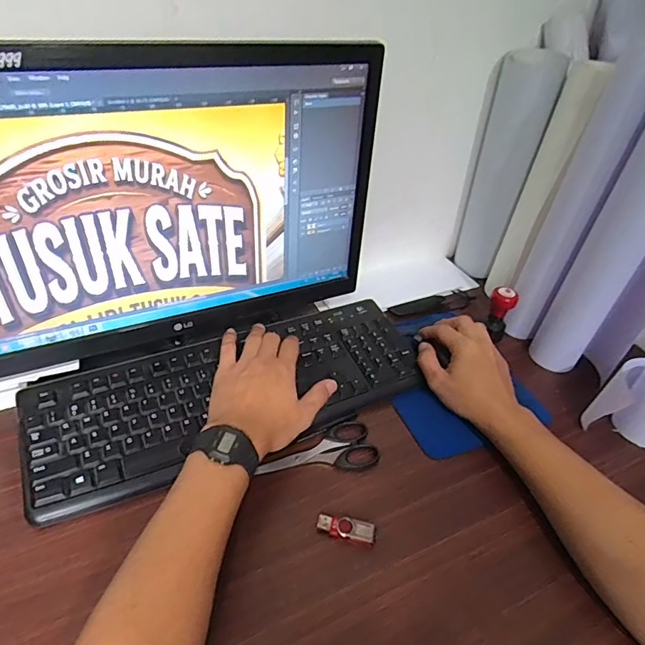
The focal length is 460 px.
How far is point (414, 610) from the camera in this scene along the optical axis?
0.373m

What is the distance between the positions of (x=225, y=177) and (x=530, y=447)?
1.305 feet

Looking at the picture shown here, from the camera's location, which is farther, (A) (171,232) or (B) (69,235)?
(A) (171,232)

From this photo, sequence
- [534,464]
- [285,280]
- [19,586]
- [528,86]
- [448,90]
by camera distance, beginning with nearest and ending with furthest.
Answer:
[19,586] < [534,464] < [285,280] < [528,86] < [448,90]

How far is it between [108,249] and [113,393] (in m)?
0.160

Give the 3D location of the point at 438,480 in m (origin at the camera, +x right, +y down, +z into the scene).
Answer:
(0.119, 0.163, 0.470)

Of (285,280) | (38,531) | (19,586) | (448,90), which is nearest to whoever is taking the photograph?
(19,586)

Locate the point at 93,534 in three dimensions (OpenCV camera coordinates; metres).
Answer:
(-0.203, 0.188, 0.399)

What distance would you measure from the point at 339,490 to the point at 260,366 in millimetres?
143

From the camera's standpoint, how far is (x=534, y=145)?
2.028 feet

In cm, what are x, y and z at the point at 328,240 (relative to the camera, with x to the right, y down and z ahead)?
(0.7, -9.4, 52.6)

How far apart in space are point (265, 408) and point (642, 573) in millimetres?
331

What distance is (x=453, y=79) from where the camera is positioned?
665 millimetres

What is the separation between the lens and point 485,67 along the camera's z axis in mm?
617

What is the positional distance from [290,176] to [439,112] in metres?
0.367

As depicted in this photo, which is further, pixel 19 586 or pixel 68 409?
pixel 68 409

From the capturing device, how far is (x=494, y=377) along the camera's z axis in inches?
20.05

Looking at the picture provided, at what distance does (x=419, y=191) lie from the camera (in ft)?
2.582

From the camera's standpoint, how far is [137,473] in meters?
0.432

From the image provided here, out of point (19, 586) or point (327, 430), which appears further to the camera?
point (327, 430)

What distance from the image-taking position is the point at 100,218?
393 millimetres

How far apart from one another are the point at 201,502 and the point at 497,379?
0.341 meters

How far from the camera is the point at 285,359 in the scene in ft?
1.534
